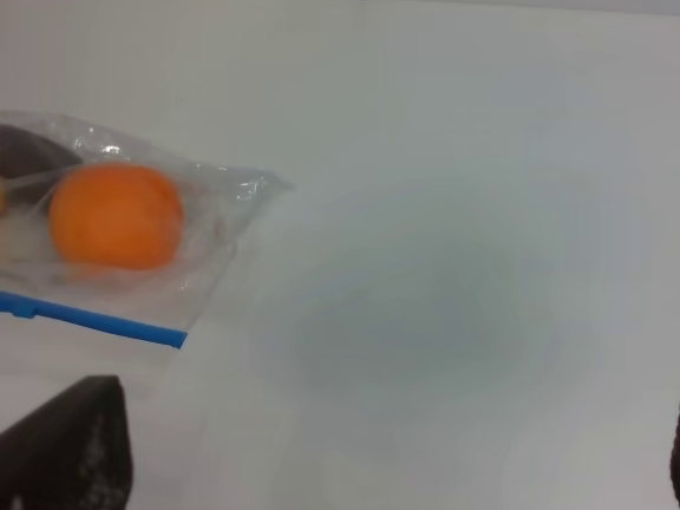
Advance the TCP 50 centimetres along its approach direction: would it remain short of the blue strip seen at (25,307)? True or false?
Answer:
False
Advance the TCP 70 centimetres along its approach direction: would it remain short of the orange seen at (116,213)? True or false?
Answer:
False
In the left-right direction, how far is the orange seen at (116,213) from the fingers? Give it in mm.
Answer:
Left: 152 millimetres
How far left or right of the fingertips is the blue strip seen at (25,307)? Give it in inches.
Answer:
Left: 6.5 inches
